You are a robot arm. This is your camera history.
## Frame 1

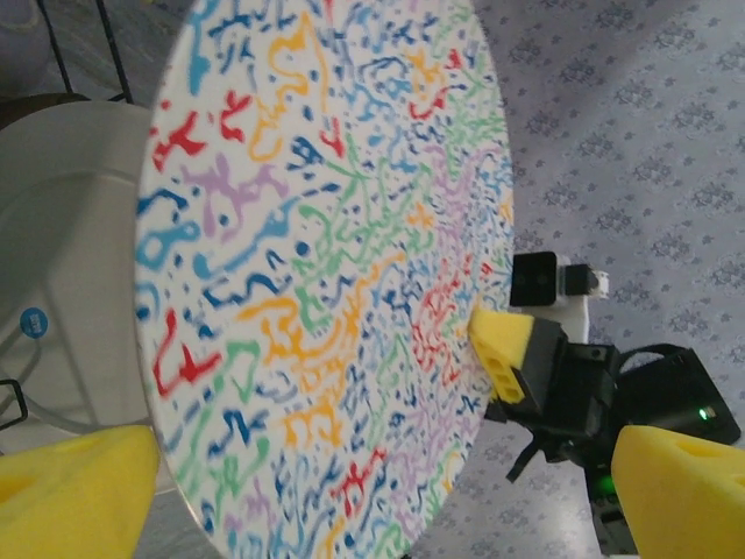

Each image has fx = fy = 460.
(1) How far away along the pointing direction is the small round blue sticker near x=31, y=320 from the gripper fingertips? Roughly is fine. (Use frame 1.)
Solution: 7 inches.
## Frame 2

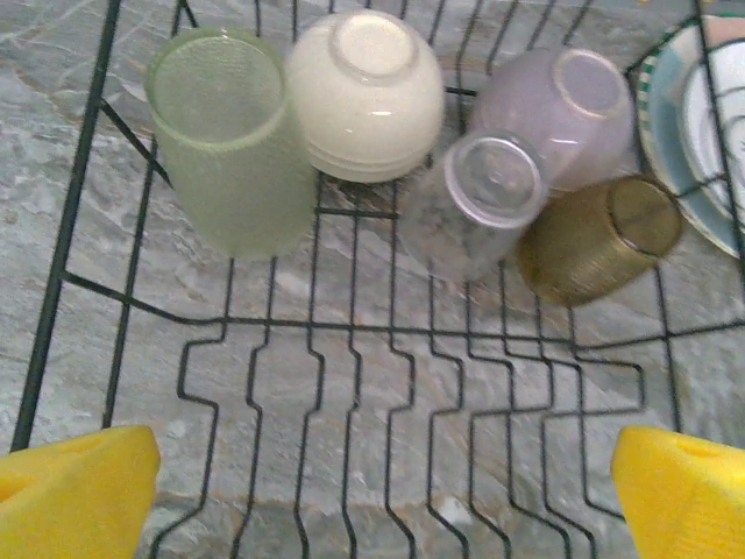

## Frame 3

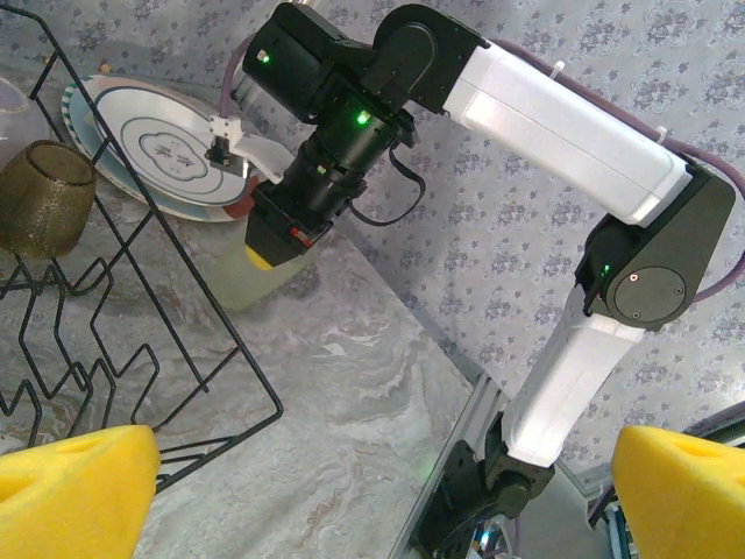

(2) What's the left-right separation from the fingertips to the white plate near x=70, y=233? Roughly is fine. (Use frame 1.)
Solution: Left 8 inches.
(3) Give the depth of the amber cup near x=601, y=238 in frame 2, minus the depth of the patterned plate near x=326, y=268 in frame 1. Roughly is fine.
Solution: 4 inches.
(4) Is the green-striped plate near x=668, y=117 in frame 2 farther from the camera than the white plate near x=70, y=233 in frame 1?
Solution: Yep.
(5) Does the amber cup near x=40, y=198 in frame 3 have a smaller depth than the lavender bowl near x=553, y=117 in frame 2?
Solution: Nope.
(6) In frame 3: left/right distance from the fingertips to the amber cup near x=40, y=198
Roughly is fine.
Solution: Left 10 inches.
